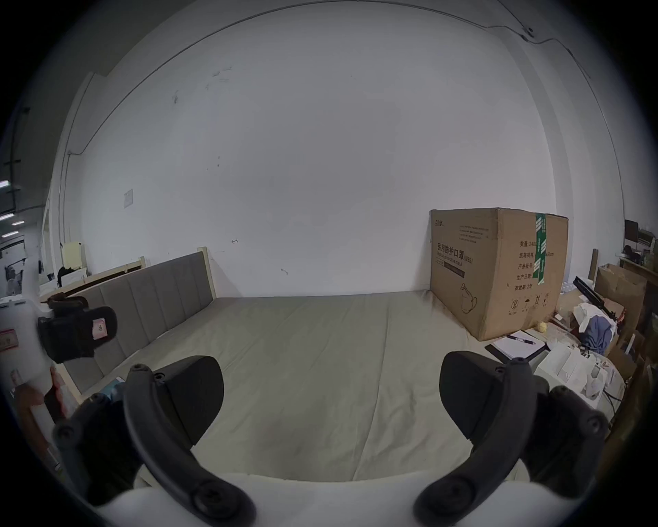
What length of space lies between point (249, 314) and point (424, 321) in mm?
880

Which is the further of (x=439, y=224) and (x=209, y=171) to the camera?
(x=209, y=171)

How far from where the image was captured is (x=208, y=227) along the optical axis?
1195 mm

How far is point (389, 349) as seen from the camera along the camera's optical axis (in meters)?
0.625

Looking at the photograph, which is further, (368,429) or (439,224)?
(439,224)

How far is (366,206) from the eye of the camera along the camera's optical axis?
107.1cm

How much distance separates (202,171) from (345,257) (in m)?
1.183

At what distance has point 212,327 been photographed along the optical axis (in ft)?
2.760

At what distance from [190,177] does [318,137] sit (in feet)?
3.219

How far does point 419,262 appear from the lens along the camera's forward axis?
111.2 cm

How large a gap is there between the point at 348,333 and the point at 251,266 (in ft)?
2.613

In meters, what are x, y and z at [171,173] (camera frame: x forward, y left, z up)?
(1.125, 1.273, 0.733)

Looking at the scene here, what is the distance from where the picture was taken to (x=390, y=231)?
3.575 ft

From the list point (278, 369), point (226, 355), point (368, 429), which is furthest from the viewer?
point (226, 355)

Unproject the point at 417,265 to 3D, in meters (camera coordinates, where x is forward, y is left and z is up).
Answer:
(1.118, -0.542, -0.007)

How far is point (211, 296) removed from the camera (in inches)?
48.34

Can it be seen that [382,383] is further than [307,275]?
No

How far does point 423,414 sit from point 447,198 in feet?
3.670

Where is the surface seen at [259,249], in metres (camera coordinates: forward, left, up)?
(1.195, 0.444, 0.091)

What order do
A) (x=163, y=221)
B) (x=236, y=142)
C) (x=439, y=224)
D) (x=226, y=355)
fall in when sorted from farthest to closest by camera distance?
(x=163, y=221), (x=236, y=142), (x=439, y=224), (x=226, y=355)

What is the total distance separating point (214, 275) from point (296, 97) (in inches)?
53.24

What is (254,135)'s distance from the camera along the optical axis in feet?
3.361

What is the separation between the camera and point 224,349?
66.8 cm
